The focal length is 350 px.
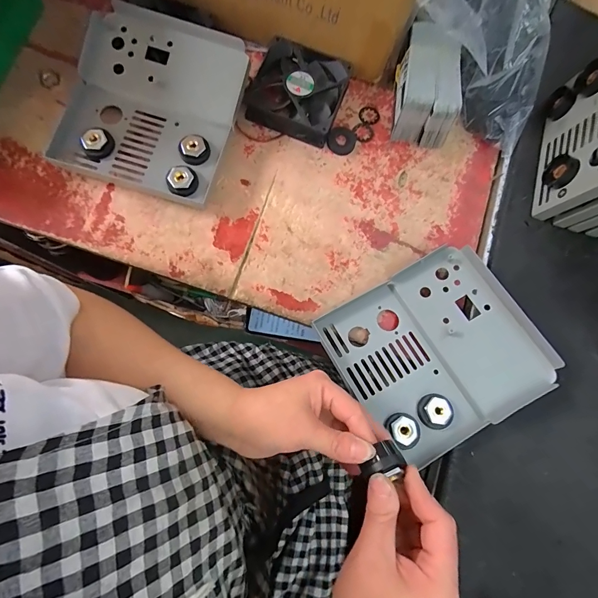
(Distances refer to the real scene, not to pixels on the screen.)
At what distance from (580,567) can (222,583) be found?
301 mm

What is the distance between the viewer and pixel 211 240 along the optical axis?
354 millimetres

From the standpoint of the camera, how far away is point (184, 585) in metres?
0.201

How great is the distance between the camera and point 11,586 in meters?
0.141

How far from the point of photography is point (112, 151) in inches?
13.64

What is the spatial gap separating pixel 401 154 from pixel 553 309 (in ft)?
0.738

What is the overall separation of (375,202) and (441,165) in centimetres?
9.1

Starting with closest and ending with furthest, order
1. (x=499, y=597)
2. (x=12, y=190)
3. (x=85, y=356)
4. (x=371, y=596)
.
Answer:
(x=371, y=596)
(x=85, y=356)
(x=499, y=597)
(x=12, y=190)

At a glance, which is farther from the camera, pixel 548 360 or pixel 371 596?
pixel 548 360

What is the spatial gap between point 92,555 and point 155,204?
29.3 centimetres

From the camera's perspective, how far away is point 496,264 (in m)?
0.361

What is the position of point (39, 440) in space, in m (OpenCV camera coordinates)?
(-0.113, 0.061, 0.152)

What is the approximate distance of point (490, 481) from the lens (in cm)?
31.1

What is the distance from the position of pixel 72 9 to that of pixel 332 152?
1.066 feet

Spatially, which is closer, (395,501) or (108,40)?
(395,501)

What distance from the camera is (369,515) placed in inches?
8.84

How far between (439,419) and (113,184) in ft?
1.258

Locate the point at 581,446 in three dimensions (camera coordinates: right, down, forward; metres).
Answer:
(0.261, 0.136, 0.323)

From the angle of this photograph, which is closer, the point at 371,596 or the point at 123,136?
the point at 371,596

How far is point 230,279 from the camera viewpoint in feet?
1.144

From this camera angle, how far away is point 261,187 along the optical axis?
1.210 ft

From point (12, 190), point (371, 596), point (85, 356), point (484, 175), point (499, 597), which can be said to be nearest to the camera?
point (371, 596)

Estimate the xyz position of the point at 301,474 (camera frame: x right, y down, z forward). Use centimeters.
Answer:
(0.3, 21.3, 42.4)
